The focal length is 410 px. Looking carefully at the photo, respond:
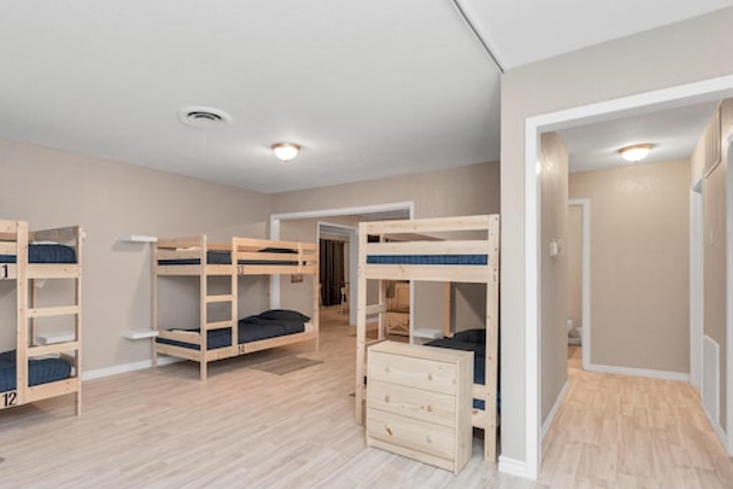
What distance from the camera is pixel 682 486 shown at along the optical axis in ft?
7.74

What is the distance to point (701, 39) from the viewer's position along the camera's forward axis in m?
2.10

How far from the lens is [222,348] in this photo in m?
4.38

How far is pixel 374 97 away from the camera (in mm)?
2990

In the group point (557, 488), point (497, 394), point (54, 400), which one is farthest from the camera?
point (54, 400)

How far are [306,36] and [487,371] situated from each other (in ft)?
7.30

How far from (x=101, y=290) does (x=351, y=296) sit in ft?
18.4

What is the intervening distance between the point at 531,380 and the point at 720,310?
5.88 feet

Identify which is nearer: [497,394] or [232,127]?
[497,394]

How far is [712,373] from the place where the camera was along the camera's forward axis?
3.38 m

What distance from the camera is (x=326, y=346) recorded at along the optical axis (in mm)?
6108

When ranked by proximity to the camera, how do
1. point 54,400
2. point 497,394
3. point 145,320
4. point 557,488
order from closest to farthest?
point 557,488
point 497,394
point 54,400
point 145,320

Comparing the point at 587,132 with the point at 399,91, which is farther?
the point at 587,132

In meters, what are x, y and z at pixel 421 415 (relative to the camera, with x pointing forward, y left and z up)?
(2.53, -0.33, -1.06)

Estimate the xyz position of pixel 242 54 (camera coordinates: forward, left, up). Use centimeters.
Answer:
(231, 70, 106)

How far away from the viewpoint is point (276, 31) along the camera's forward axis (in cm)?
210

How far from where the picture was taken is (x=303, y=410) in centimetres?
336

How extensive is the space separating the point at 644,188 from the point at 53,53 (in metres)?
5.53

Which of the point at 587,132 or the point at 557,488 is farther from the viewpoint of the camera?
the point at 587,132

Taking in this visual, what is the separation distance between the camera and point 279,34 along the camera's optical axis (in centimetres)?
213

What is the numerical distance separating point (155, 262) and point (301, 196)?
234cm

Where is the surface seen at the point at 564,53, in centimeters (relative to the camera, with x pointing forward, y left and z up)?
(241, -107, 104)

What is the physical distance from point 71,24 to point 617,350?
5.70 metres
